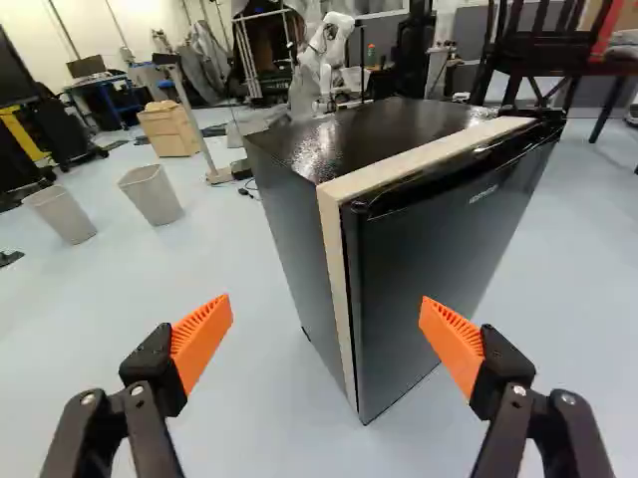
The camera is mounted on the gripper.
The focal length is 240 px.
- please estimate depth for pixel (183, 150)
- 304.4 centimetres
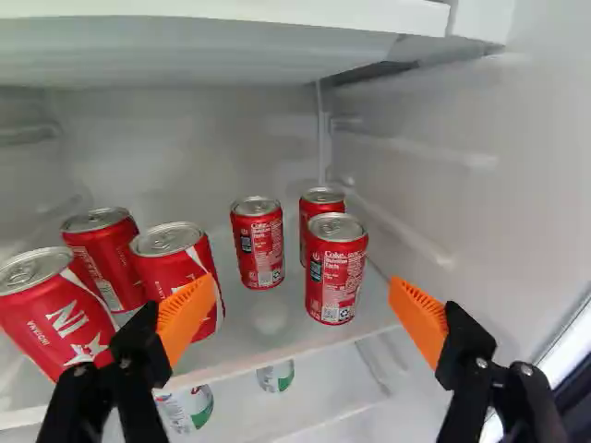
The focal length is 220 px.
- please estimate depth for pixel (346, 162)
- 34.1 centimetres
